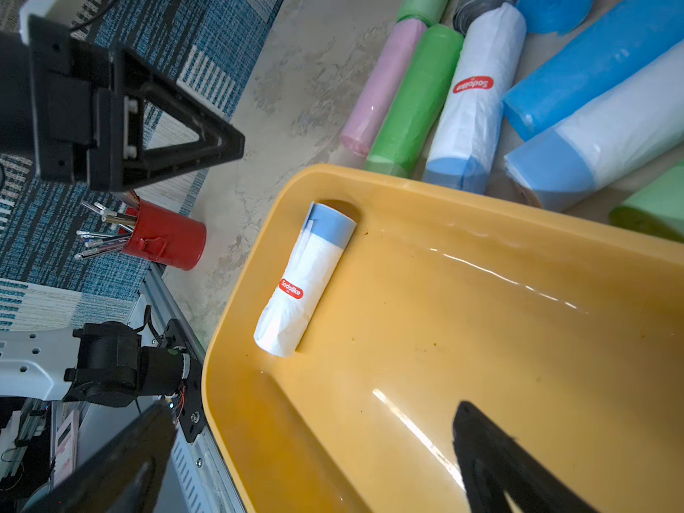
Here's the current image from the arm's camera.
The lateral shift required before the jaws line up with the roll is 1 centimeter left.
Moving straight along its axis, the tool tip reaches the level of the roll after 18 centimeters.
